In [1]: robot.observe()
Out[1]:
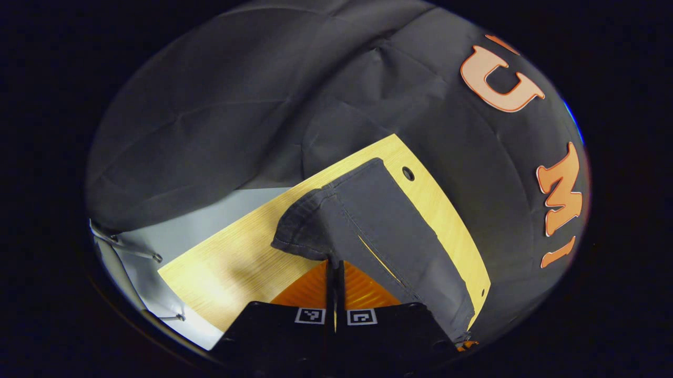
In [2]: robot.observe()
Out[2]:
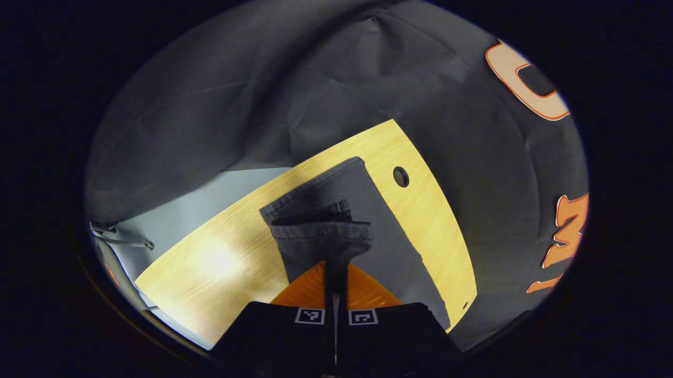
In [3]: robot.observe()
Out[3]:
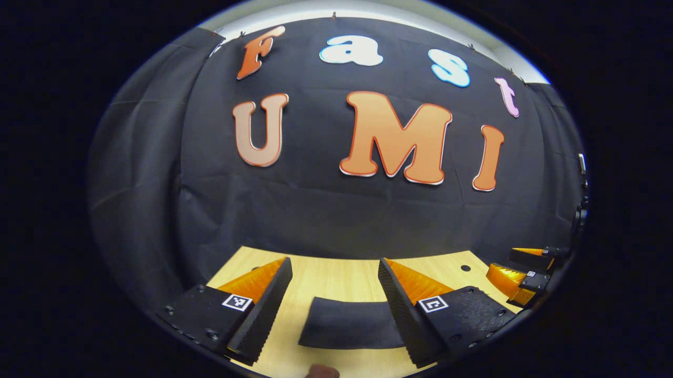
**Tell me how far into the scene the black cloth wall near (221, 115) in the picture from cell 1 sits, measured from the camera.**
About 36.5 cm

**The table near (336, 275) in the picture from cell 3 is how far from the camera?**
About 55.4 cm

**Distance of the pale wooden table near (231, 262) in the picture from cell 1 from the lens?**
About 18.1 cm

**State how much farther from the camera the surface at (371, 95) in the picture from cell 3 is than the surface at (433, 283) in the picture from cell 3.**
About 32.7 cm

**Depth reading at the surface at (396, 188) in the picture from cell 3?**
About 50.2 cm

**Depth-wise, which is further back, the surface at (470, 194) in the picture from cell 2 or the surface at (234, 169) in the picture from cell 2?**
The surface at (234, 169) in the picture from cell 2

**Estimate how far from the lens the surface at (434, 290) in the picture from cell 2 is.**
About 33.7 cm

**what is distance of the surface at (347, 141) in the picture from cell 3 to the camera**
About 48.1 cm

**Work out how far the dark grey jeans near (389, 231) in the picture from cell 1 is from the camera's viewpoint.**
About 34.2 cm

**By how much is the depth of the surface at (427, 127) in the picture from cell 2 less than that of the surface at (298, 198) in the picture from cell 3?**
14.6 cm

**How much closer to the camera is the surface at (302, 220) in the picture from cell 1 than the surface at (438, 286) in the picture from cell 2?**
9.2 cm

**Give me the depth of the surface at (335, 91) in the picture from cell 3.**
About 43.1 cm

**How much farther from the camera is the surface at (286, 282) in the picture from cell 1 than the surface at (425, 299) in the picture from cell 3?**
14.0 cm

